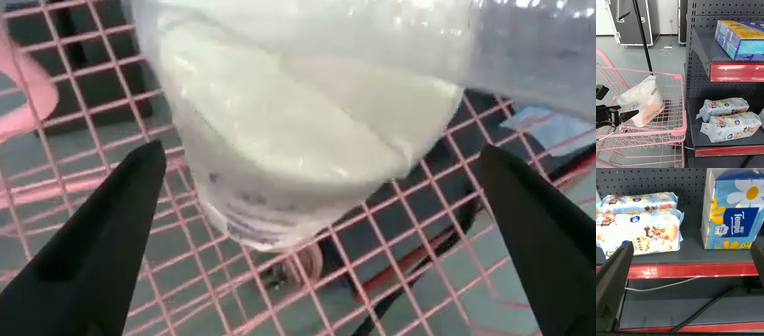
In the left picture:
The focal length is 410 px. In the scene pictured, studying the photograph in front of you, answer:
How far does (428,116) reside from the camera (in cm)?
9.5

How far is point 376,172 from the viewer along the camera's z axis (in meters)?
0.09

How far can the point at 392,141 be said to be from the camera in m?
0.09

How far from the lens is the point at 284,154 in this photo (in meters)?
0.09

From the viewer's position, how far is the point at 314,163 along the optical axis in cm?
8.8

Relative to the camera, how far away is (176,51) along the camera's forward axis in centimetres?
8.8
